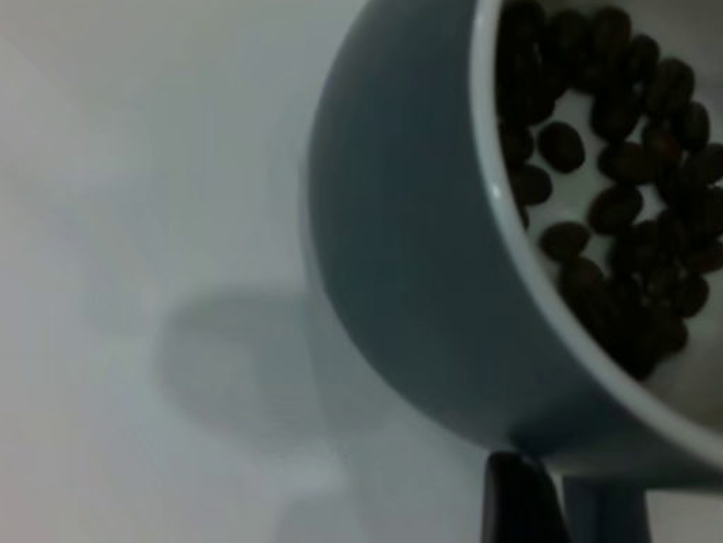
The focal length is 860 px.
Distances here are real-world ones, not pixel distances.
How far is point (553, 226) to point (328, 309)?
0.049 meters
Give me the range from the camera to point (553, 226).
0.175 meters
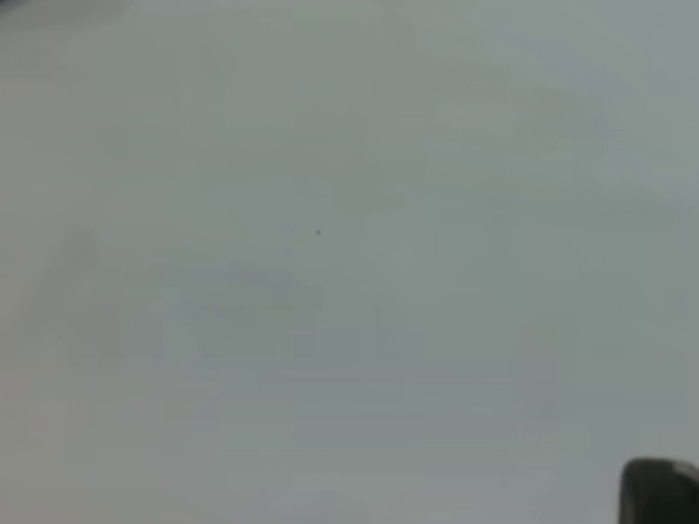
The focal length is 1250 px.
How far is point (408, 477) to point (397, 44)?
0.212 meters
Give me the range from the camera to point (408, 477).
0.480 meters
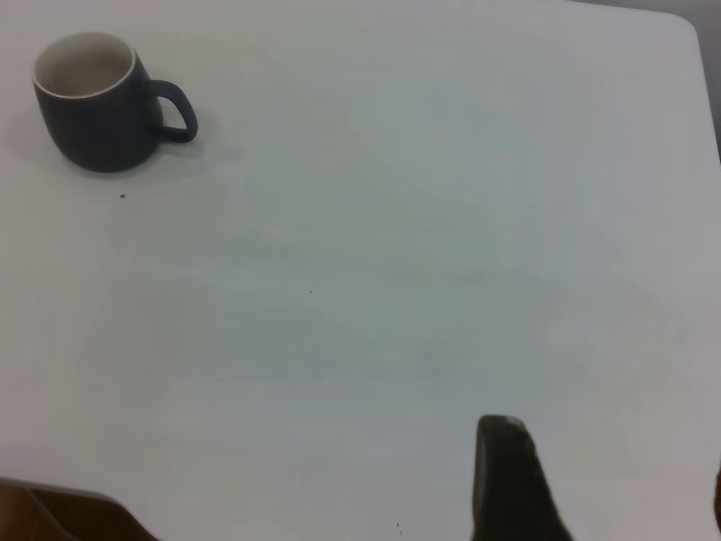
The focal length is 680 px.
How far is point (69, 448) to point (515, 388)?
0.310 meters
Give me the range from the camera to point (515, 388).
0.492 meters
